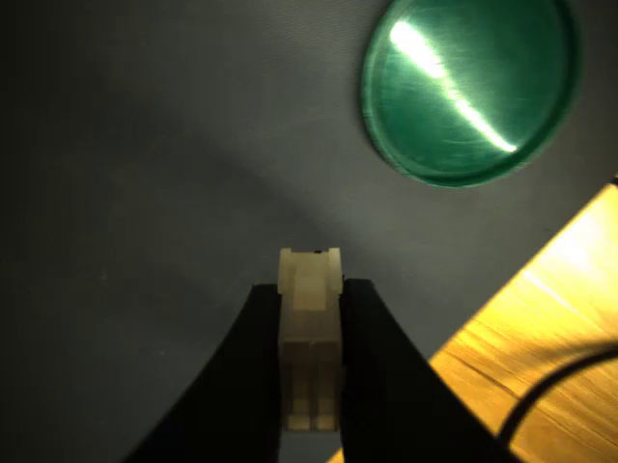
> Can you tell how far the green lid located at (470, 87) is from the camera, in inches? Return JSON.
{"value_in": 7.7}
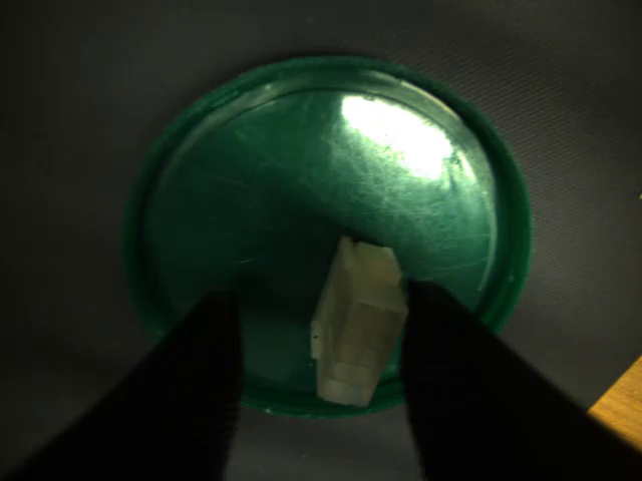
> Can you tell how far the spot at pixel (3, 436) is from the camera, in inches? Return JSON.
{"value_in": 6.2}
